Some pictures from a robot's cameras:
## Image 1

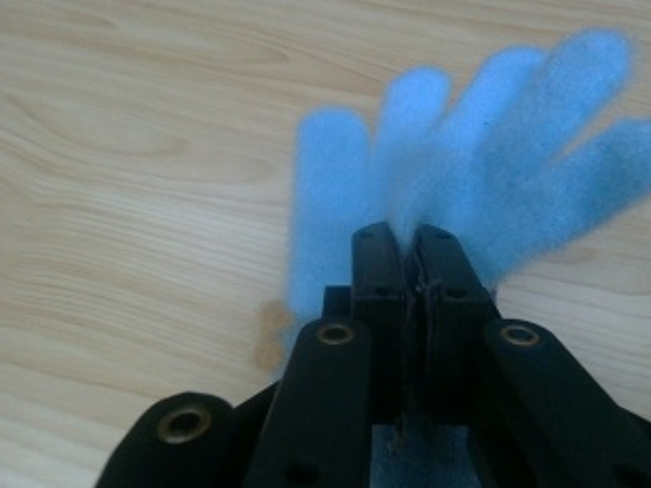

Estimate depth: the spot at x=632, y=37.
0.213 m.
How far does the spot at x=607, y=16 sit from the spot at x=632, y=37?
0.018 m.
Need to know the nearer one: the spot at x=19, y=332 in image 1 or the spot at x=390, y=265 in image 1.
The spot at x=390, y=265 in image 1.
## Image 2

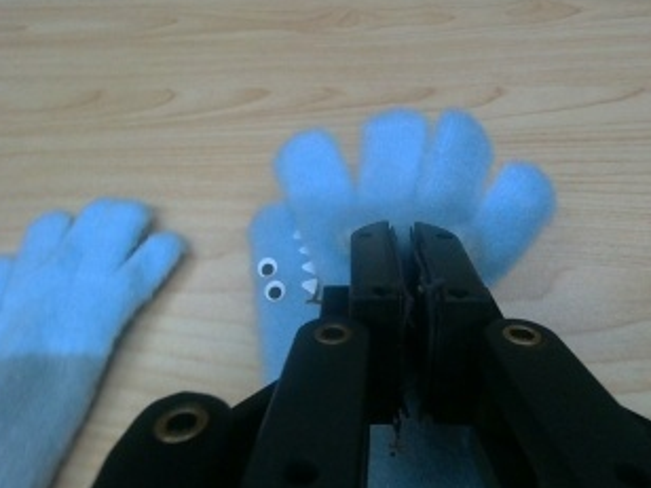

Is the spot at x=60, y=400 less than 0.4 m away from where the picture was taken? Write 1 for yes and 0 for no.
1
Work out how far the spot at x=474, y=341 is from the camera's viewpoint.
0.076 m.
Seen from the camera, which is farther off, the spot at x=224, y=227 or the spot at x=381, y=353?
The spot at x=224, y=227.
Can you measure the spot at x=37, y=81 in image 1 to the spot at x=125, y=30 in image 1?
0.050 m.
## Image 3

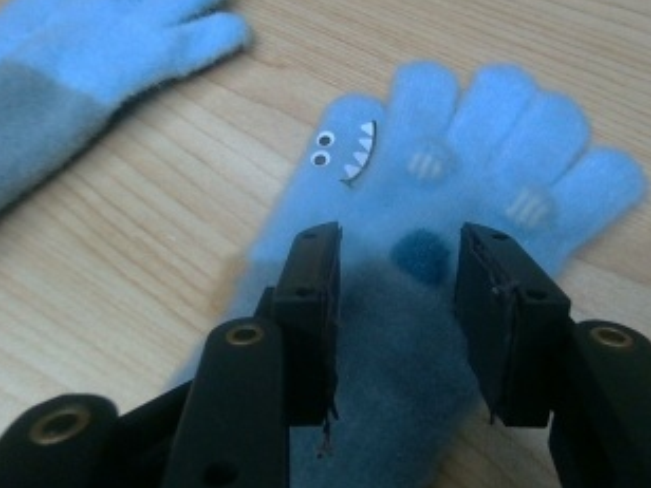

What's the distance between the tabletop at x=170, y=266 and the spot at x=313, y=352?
0.071 m.
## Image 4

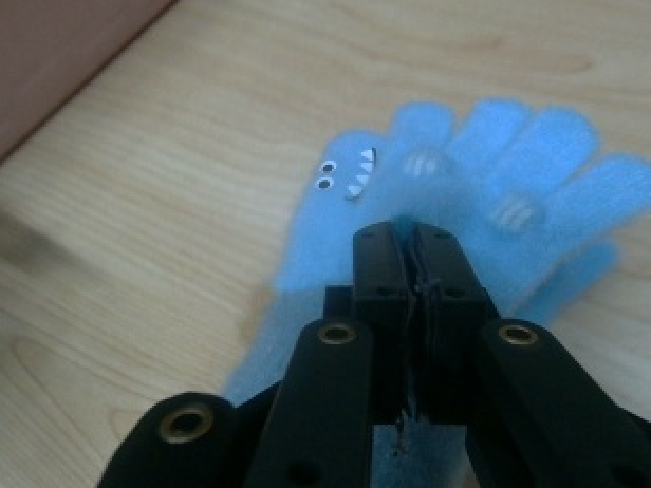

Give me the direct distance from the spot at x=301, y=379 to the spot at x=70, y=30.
0.256 m.
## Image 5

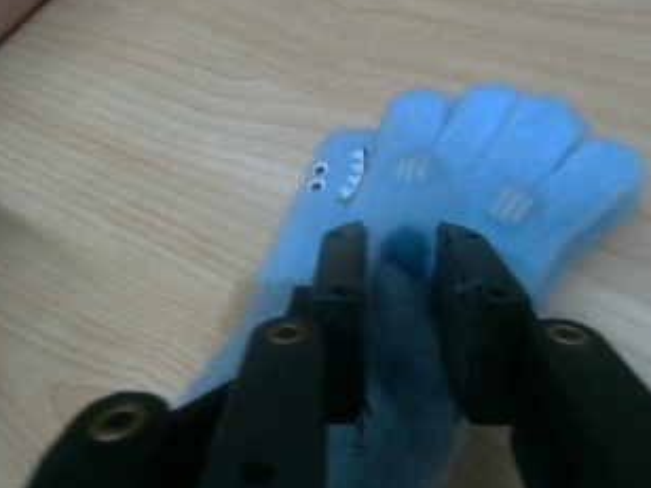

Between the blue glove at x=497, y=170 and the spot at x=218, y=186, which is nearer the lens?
The blue glove at x=497, y=170.
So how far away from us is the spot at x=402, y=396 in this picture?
0.090 m.
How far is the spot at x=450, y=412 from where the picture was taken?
0.089 m.
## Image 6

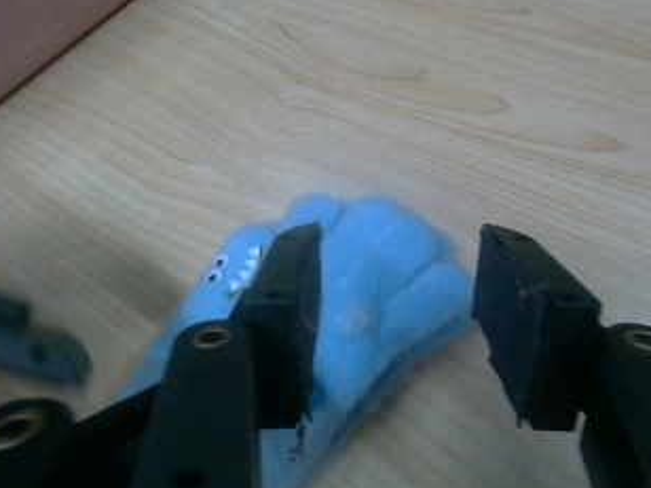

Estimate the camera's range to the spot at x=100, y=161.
0.229 m.
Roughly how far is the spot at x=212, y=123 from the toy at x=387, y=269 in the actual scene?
0.125 m.
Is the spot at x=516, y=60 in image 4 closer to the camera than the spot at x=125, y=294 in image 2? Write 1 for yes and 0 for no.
0
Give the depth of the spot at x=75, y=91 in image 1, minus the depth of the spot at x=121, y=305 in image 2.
0.055 m.
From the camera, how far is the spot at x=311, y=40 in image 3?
0.159 m.
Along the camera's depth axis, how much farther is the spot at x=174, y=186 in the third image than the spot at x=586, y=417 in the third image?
0.083 m.
